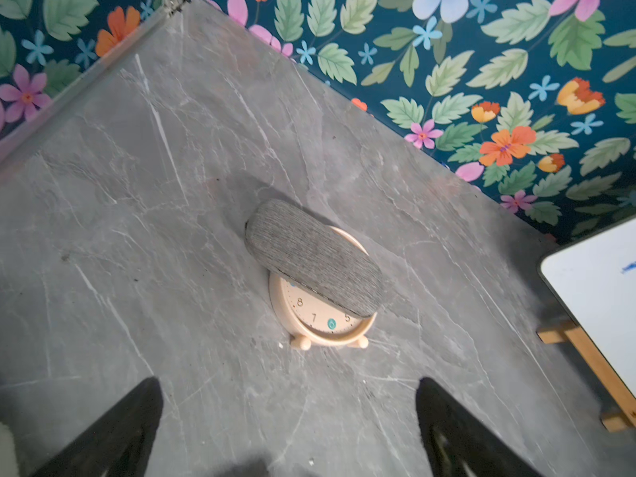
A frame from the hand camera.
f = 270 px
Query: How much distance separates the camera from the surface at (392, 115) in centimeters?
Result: 50.1 centimetres
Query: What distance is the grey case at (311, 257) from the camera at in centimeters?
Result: 24.7 centimetres
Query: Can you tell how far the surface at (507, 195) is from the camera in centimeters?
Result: 56.6 centimetres
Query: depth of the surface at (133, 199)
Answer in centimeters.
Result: 25.8 centimetres
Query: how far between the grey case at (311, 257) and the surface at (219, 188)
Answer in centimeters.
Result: 14.3 centimetres
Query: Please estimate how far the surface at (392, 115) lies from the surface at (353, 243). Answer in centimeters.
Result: 30.7 centimetres
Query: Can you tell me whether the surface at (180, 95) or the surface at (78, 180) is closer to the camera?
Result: the surface at (78, 180)
